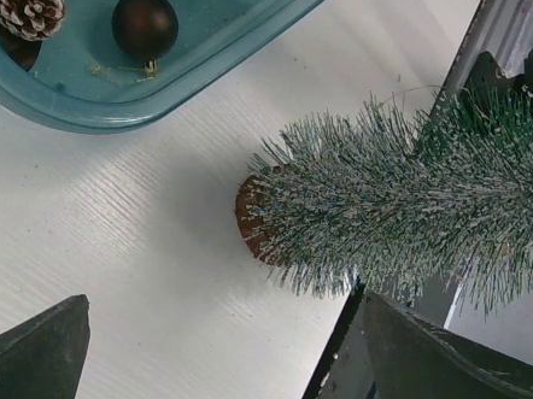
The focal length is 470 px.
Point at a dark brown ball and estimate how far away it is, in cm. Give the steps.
Pixel: (145, 22)
Endpoints: (112, 26), (177, 26)
Apparent size = 177 - 112 = 65 px
Physical size ≈ 4.6 cm
Distance = focal length · physical size / apparent size = 470 · 4.6 / 65 = 33.3 cm
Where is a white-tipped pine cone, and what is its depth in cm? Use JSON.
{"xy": [27, 1], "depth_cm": 29.3}
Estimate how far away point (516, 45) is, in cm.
68.3
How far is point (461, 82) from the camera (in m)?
0.594
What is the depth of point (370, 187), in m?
0.277
